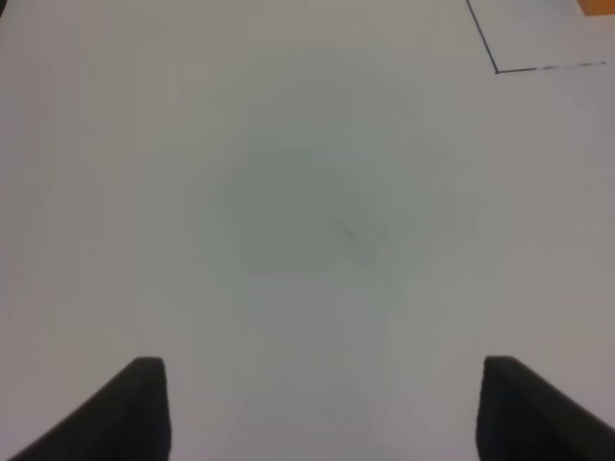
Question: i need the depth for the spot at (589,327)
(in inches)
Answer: I'd estimate 14.2 in.

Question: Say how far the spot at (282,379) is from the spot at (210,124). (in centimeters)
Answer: About 22.0 cm apart.

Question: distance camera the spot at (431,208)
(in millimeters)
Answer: Somewhere near 417 mm.

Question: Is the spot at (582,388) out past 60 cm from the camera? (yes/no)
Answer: No

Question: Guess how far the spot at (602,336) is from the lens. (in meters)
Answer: About 0.358 m from the camera.

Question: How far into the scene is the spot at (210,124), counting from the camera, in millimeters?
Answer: Close to 469 mm.

